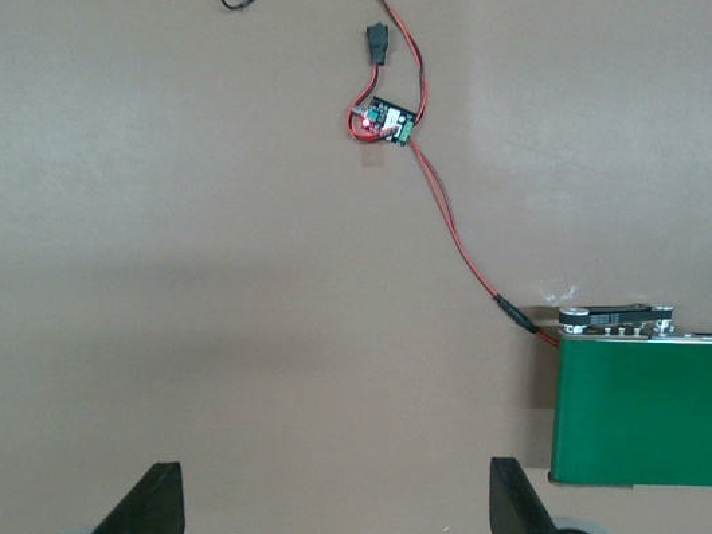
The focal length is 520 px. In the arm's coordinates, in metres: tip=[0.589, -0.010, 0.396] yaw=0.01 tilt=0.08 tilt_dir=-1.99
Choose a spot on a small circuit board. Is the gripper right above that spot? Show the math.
Small circuit board: pixel (387, 117)
Spot straight below the gripper: (375, 271)
Gap right in the image ≈ 0.016 m
Gap up in the image ≈ 0.159 m
Image right, in the arm's axes = (cos(yaw), sin(yaw)) = (cos(0.01), sin(0.01)) = (1.000, 0.010)
Image up, in the arm's axes = (-sin(yaw), cos(yaw)) = (-0.010, 1.000)
Move = gap right × image right + gap up × image up = 0.016 × (1.000, 0.010) + 0.159 × (-0.010, 1.000) = (0.014, 0.159) m
Goal = tip + move = (0.589, -0.010) + (0.014, 0.159) = (0.603, 0.149) m
Length of the move = √(0.014² + 0.159²) = 0.160 m
Lined up (within 0.02 m)? 0.160 ≥ 0.02, so no
